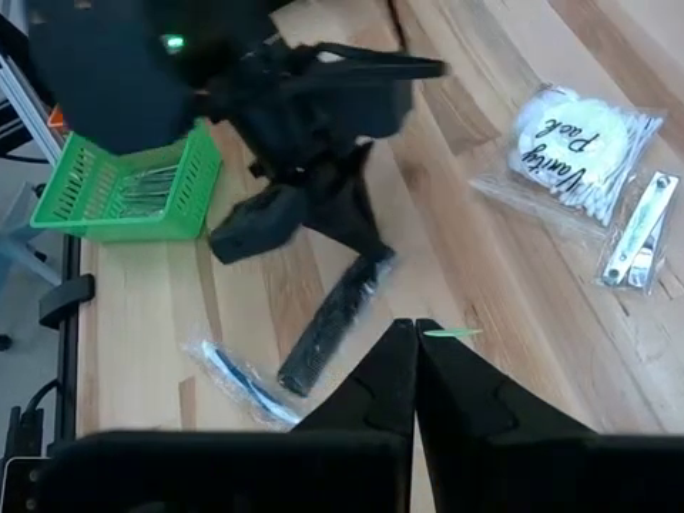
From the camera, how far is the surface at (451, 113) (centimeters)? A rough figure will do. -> Around 38 centimeters
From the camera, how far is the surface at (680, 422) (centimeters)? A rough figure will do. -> Around 24 centimeters
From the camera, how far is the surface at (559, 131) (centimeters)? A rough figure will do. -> Around 31 centimeters
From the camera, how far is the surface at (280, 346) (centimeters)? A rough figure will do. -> Around 35 centimeters
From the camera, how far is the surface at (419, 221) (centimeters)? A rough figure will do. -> Around 35 centimeters
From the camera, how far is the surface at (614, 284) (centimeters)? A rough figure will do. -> Around 28 centimeters
